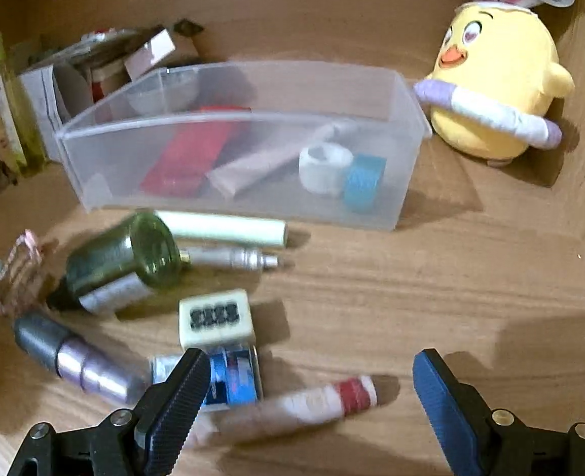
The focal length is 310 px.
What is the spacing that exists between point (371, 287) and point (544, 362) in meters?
0.111

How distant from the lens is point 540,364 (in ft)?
0.392

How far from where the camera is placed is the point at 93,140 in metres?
0.180

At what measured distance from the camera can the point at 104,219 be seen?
222 mm

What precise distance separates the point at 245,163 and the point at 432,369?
14.8 centimetres

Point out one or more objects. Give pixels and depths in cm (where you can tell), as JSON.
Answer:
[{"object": "red-capped tube", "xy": [305, 406], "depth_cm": 10.5}, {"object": "chick plush", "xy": [498, 84], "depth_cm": 20.0}, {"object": "clear bin", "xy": [234, 140]}]

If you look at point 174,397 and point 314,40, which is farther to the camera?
point 314,40

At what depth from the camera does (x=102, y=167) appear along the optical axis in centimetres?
19.9

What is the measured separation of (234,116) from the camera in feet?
0.524

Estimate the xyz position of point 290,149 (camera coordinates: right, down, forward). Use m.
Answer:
(-0.001, -0.049, 0.171)

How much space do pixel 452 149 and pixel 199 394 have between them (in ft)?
1.062

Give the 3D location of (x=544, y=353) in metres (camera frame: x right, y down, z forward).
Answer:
(0.141, 0.060, 0.124)

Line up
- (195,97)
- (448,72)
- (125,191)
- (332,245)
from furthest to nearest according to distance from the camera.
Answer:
(195,97) → (448,72) → (125,191) → (332,245)

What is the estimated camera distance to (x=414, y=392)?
119 mm

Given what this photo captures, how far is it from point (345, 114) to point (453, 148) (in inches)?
4.85

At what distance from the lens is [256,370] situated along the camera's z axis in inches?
4.88

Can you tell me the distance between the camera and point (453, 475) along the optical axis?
0.287 ft
